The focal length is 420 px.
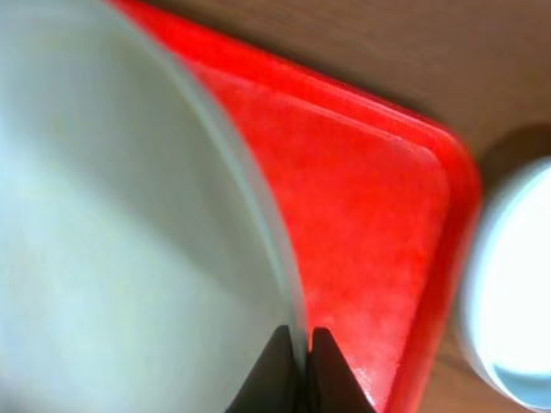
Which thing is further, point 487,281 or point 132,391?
point 487,281

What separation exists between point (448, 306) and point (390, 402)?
77 millimetres

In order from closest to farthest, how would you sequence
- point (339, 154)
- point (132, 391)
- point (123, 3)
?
point (132, 391), point (123, 3), point (339, 154)

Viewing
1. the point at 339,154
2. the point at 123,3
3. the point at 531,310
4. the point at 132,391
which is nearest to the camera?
the point at 132,391

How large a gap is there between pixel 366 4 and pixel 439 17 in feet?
0.18

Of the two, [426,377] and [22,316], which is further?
[426,377]

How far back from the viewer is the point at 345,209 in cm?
26.4

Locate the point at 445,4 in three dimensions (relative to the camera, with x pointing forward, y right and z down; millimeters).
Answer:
(272, 117, -139)

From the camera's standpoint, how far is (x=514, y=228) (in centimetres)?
29.5

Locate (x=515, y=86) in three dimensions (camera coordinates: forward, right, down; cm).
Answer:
(29.2, 17.9, -8.9)

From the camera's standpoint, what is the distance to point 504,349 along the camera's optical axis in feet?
0.99

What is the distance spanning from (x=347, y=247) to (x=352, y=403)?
209 millimetres

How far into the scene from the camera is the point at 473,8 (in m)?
0.28

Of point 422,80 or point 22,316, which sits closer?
point 22,316

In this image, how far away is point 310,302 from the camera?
0.866 ft

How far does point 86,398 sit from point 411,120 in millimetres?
223

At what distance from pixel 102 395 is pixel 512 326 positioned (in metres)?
0.29

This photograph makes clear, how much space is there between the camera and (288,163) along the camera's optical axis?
252 mm

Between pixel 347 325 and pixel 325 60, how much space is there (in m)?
0.17

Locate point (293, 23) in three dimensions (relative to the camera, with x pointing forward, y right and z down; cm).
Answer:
(24.7, 1.2, -11.1)

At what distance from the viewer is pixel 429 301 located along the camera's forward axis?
0.28m

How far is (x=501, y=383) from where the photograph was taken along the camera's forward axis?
29.1 centimetres

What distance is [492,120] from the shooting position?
11.42 inches
